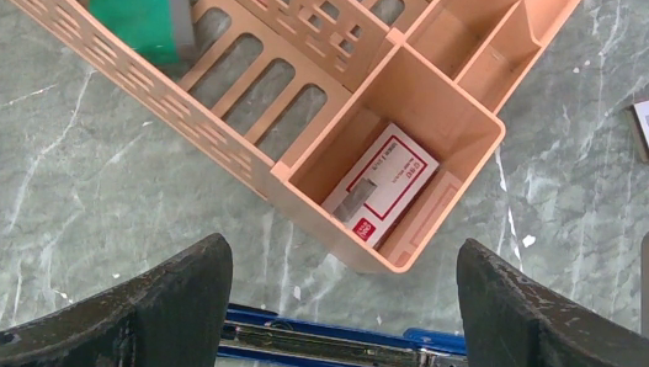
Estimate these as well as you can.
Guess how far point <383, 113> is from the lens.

0.306 metres

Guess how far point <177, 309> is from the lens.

0.108 metres

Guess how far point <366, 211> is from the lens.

0.294 metres

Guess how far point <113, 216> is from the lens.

0.293 metres

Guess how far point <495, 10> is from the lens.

0.293 metres

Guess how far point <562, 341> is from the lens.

0.074 metres

